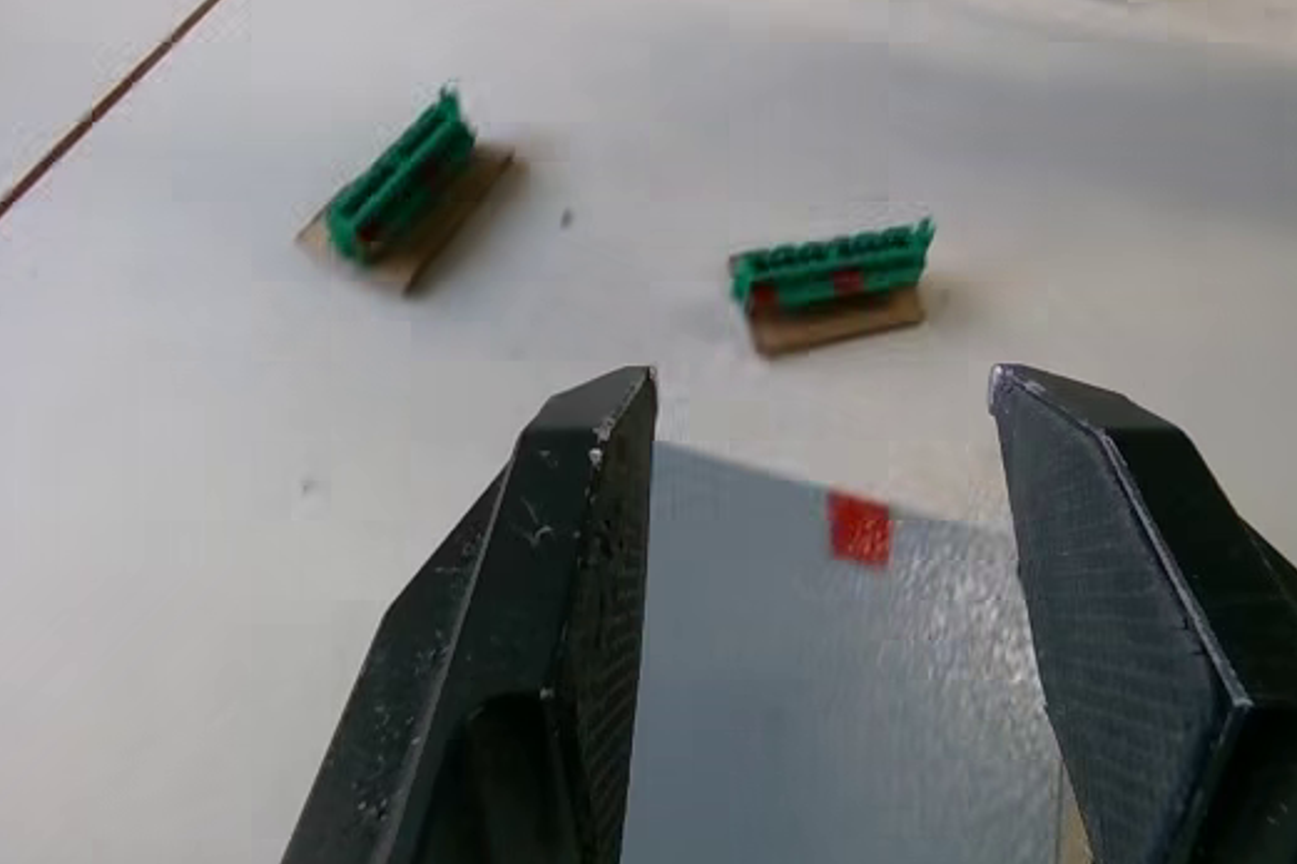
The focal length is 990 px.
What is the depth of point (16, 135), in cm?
24.2
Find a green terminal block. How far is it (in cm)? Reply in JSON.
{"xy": [377, 210], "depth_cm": 22.2}
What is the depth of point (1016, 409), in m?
0.09
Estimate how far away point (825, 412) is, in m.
0.22
